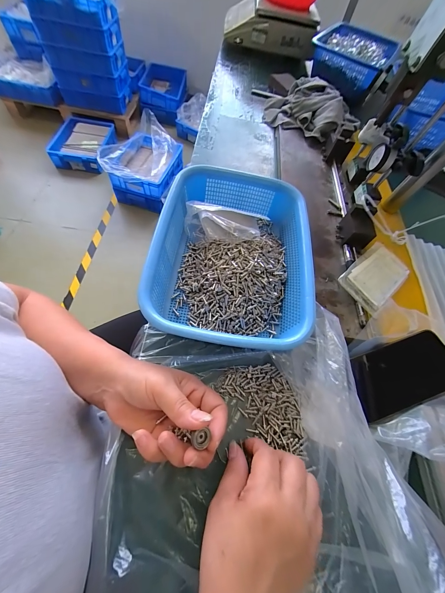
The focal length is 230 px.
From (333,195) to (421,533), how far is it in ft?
1.608

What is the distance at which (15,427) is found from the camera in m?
0.168

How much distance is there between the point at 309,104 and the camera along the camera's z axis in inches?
21.61

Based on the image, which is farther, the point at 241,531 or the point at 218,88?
the point at 218,88

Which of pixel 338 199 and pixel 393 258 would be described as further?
pixel 338 199

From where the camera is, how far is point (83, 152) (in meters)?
1.479

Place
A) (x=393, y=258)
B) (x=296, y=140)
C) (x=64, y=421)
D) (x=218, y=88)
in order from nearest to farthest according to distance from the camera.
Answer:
(x=64, y=421)
(x=393, y=258)
(x=296, y=140)
(x=218, y=88)

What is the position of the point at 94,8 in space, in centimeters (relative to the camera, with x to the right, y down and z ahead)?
(-73.0, -164.1, 132.1)

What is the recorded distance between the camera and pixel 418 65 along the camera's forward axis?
0.274m

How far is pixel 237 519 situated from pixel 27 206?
1.797 meters

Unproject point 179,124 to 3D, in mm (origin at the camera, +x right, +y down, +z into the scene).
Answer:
(-322, -1300, 1753)

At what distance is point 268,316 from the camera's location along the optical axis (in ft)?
1.092

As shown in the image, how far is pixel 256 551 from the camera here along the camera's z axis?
0.166 m

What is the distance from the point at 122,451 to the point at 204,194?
38.7 centimetres

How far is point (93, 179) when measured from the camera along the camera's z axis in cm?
151.7

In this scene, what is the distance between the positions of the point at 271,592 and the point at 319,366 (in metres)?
0.186

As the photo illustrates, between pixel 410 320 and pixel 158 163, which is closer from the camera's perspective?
pixel 410 320

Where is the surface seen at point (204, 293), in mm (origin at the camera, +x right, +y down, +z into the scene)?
(-26, -4, 329)

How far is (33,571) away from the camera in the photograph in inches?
5.57

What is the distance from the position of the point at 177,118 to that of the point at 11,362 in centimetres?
205.6

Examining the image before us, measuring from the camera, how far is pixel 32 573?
0.462ft

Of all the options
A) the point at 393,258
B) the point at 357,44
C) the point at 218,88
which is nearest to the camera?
the point at 393,258

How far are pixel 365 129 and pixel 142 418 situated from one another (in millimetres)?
510
